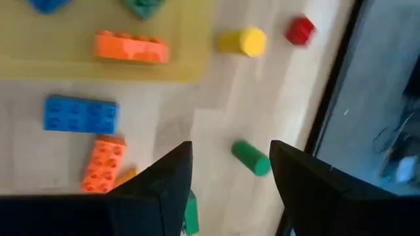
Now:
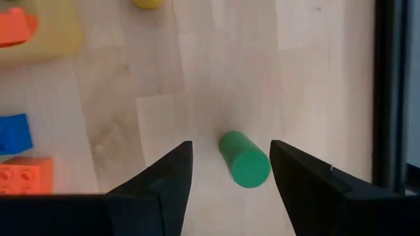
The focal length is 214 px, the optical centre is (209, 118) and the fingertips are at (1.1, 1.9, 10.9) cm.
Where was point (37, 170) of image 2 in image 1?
[124, 148]
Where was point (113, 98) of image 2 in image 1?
[182, 105]
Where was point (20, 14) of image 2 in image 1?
[165, 48]
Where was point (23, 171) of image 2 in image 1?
[115, 148]
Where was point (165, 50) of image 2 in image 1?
[223, 82]
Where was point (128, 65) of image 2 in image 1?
[199, 86]
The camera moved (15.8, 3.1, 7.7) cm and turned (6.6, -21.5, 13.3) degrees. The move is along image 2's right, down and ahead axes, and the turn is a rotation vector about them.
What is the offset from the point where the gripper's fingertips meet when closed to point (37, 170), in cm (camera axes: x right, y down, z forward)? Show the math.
In image 1: (124, 148)
Lens distortion: small
Corrected for the turn = (124, 148) rotated by (-6.6, 21.5, -13.3) degrees = (218, 180)
Parallax in x = 218 - 37 = 181 px
Pixels from centre = 218 - 209 = 9 px
Depth = (focal length * move right - pixels from centre * move ahead) / parallax = (214 * 15.8 - 9 * 7.7) / 181 = (3381.2 - 69.3) / 181 = 3311.9 / 181 = 18.3 cm
Right of the camera ~ -14.9 cm
Down from the camera ~ 4.5 cm
From the fingertips = (right, down, depth) - fingertips = (-14.9, 4.5, 18.3) - (1.1, 1.9, 10.9) = (-16.0, 2.6, 7.4) cm
Between the fingers? no
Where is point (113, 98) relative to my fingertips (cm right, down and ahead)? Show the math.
In image 1: (182, 105)
Lens distortion: small
Corrected for the turn = (182, 105) rotated by (-6.6, 21.5, -13.3) degrees = (264, 127)
Parallax in x = 264 - 113 = 151 px
Pixels from centre = 264 - 209 = 55 px
Depth = (focal length * move right - pixels from centre * move ahead) / parallax = (214 * 15.8 - 55 * 7.7) / 151 = (3381.2 - 423.5) / 151 = 2957.7 / 151 = 19.6 cm
Right of the camera = (x - centre x) * depth / focal length = (113 - 209) * 19.6 / 214 = -8.8 cm
Down from the camera = (y - centre y) * depth / focal length = (98 - 118) * 19.6 / 214 = -1.8 cm
From the fingertips = (right, down, depth) - fingertips = (-8.8, -1.8, 19.6) - (1.1, 1.9, 10.9) = (-9.9, -3.7, 8.7) cm
Between the fingers? no
